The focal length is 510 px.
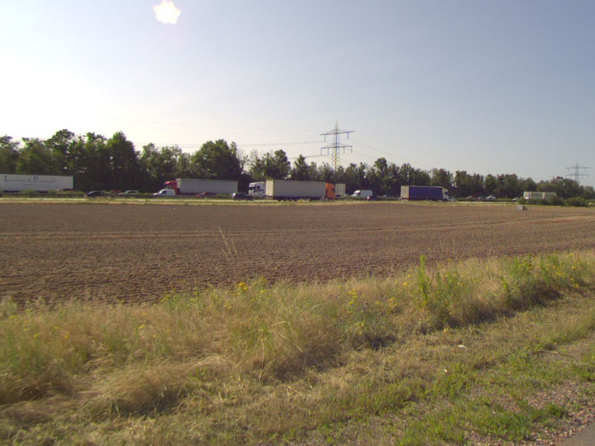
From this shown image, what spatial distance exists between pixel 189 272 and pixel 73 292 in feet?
9.89

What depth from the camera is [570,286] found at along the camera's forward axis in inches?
339

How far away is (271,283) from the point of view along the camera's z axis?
11.2 m

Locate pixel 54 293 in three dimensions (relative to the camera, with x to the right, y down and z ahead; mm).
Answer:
(-4279, 1193, 9304)

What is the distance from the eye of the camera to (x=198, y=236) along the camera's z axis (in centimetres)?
2588

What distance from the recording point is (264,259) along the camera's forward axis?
608 inches

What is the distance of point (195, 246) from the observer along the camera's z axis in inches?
752

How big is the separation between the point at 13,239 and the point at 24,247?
188 inches

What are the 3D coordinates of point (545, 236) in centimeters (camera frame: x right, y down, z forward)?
(1491, 80, 2988)

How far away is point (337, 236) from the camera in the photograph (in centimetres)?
2760

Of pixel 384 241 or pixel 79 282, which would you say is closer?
pixel 79 282

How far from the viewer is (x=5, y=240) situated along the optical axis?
67.6 ft

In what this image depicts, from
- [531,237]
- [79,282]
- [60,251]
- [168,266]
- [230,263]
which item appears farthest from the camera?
[531,237]

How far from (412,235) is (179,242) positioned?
14.7m

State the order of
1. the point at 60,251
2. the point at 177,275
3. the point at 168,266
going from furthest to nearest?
the point at 60,251, the point at 168,266, the point at 177,275

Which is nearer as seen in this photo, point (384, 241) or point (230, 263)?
point (230, 263)

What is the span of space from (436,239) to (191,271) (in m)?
16.9

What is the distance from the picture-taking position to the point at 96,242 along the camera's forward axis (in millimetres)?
19823

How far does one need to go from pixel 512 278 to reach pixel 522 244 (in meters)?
18.5

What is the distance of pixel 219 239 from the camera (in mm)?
23178

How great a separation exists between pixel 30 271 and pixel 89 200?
6333cm

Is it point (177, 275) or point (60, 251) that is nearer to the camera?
point (177, 275)

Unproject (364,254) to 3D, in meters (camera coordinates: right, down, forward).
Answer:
(2.30, 1.06, 17.43)
